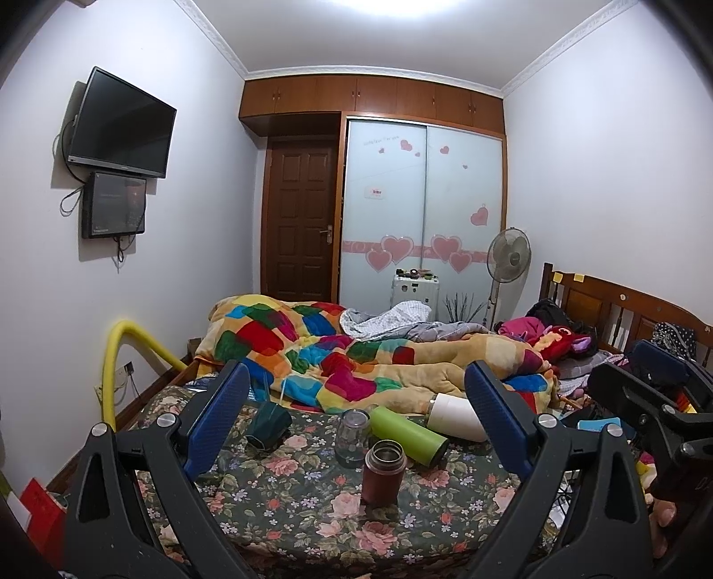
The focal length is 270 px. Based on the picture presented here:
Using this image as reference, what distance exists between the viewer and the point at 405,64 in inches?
72.52

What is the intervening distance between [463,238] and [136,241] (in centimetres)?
247.9

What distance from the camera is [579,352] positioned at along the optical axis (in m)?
0.935

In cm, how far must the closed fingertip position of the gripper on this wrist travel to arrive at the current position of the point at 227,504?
42.1

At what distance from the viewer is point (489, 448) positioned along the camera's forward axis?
17.59 inches

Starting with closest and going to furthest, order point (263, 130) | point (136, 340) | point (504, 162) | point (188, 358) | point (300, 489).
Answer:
1. point (300, 489)
2. point (136, 340)
3. point (188, 358)
4. point (504, 162)
5. point (263, 130)

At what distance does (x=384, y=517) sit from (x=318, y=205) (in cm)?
290.3

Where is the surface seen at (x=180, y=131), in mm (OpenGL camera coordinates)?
(-1169, 1031, -1315)

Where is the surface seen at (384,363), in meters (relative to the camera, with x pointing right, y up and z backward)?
(0.103, -0.286, -1.000)

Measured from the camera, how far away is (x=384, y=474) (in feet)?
1.011

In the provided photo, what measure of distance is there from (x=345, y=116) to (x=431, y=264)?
1.543 meters

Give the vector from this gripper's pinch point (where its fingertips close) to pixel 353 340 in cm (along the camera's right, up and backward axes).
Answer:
(-1.6, -18.7, -99.5)

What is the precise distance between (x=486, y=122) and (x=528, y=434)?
9.338 ft

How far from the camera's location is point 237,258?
8.452ft

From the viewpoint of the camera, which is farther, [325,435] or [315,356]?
[315,356]

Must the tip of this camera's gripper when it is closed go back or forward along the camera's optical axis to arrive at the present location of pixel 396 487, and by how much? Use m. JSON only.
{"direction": "forward", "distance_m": 0.195}

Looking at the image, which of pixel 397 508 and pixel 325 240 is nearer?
pixel 397 508

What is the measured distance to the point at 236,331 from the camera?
3.083ft

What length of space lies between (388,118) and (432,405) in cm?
236.4

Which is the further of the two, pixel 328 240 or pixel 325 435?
pixel 328 240

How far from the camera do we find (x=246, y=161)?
2.493m

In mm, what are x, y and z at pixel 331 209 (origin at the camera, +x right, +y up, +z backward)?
(-283, 844, -2892)

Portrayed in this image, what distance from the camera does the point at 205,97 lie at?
1.453 metres

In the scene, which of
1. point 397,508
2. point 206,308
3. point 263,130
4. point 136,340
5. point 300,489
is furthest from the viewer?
point 263,130

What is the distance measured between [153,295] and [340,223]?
159.0 cm

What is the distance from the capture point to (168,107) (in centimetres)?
103.0

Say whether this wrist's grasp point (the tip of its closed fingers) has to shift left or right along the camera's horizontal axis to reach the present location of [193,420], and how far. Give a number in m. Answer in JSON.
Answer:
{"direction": "left", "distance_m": 0.055}
